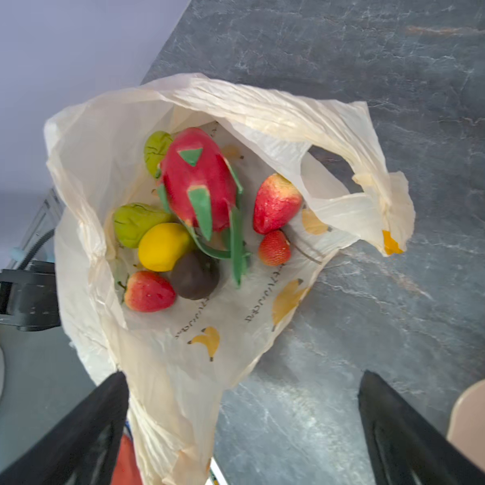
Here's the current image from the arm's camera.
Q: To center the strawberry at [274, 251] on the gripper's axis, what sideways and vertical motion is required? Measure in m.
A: right 0.041 metres, then down 0.071 metres
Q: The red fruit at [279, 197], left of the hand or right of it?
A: right
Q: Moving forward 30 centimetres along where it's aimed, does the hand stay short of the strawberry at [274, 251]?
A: no
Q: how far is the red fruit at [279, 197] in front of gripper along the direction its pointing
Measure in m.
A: approx. 0.232 metres
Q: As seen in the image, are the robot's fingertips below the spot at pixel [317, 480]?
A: no
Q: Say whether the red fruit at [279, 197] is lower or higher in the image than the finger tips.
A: higher
